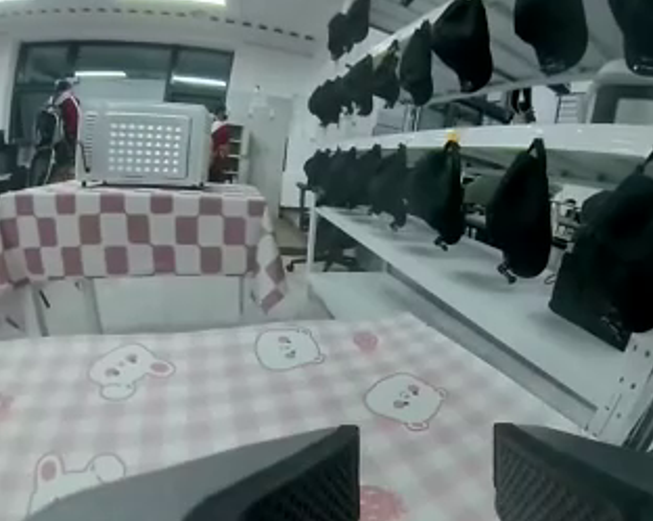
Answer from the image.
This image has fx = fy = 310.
1. In the actual world, the surface at (258,118) is how far from the surface at (390,53)? A rough figure will do.
about 155 inches
2. In the actual world, the surface at (453,350) is how far from the surface at (308,172)? A rough figure will do.
about 65 inches
3. In the actual world, the surface at (191,178) is how far from the surface at (231,486)? A rough figure will do.
about 44 inches
4. the surface at (390,53) or the surface at (308,172) nearer to camera
the surface at (390,53)
5. How far from the camera would you say the surface at (191,178) is? A rough figure will do.
about 42 inches
